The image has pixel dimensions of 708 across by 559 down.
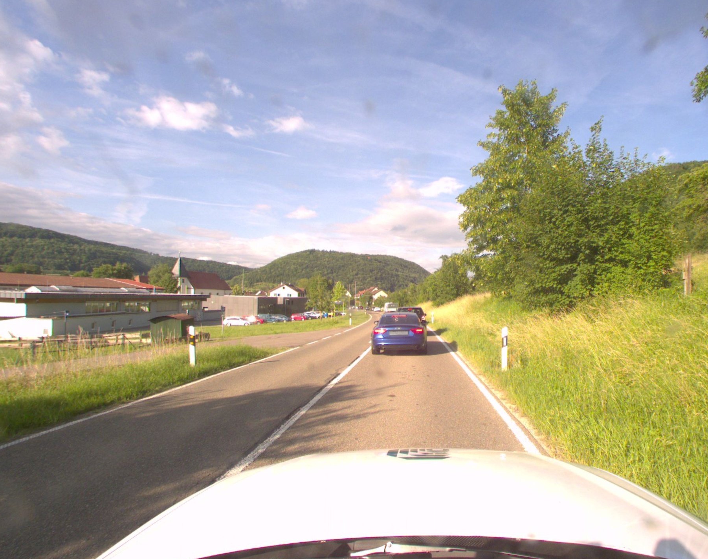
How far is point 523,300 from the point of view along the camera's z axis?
18.5 meters

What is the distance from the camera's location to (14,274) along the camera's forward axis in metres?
73.6

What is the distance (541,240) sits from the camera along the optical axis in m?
15.2

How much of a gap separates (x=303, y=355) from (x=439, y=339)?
746 cm

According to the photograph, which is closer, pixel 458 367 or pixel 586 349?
pixel 586 349

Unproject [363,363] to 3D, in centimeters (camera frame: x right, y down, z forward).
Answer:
(34, 230, 1047)

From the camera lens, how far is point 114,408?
6539mm

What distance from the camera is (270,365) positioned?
416 inches

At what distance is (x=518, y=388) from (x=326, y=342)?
39.0 ft

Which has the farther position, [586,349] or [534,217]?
[534,217]

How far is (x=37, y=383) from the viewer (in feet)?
25.7

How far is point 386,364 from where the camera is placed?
10.3 metres

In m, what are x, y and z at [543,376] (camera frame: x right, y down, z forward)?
(3.61, 1.80, 6.63)

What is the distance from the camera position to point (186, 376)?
8783mm

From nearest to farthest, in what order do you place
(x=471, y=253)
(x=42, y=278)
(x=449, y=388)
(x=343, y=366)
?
(x=449, y=388) → (x=343, y=366) → (x=471, y=253) → (x=42, y=278)

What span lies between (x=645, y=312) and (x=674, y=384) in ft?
12.5

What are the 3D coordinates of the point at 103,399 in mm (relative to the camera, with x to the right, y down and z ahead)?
(-3932, 1930, 6733)

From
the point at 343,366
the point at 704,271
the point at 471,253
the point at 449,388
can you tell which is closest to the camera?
the point at 449,388

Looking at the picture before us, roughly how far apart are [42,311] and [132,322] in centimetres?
1101

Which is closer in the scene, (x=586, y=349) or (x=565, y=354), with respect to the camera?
(x=586, y=349)

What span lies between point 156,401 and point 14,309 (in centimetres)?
5229

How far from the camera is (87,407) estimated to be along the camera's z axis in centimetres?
635

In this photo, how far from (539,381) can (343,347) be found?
9366 millimetres
